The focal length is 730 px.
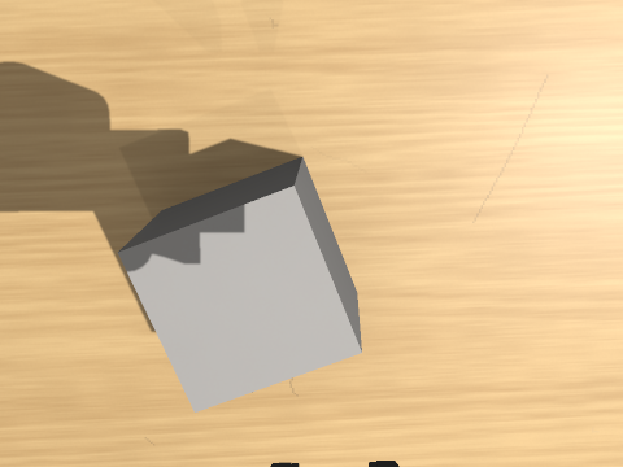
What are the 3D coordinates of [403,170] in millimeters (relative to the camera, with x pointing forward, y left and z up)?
(255, -32, 22)

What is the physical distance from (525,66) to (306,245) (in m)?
0.102

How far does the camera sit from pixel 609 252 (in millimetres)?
260

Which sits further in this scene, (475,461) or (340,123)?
(475,461)

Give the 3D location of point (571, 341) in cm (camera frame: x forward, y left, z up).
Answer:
(26.9, -9.8, -4.1)

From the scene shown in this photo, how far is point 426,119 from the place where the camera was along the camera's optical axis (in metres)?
0.250

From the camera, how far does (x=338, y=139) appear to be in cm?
25.3

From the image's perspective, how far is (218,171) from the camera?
25.7 centimetres

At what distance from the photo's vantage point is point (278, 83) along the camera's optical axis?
249 mm

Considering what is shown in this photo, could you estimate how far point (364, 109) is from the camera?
0.250 metres

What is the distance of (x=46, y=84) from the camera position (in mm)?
252

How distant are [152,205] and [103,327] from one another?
51mm

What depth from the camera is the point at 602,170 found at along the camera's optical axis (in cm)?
25.2

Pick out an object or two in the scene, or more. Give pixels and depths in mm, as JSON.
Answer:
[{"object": "cube", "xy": [245, 286], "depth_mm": 211}]

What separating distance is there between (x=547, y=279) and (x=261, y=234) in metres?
0.116

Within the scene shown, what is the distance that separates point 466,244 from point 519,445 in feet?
0.279

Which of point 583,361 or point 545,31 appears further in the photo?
point 583,361

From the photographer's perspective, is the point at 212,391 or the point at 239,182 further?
the point at 239,182
